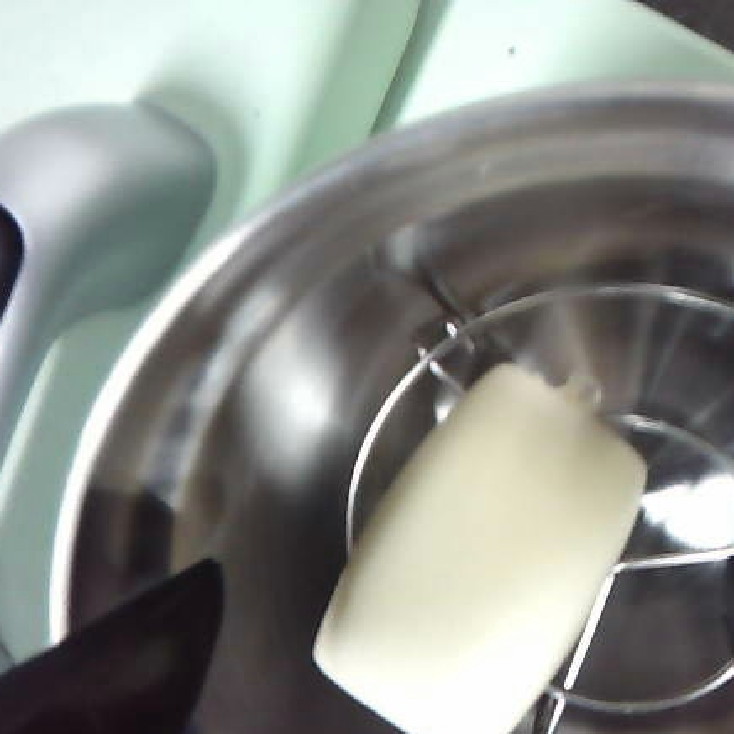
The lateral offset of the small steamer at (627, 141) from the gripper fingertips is 20 mm right.
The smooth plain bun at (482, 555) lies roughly 13 mm from the fingertips.
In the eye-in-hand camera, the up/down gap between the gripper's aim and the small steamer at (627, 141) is 68 mm up.
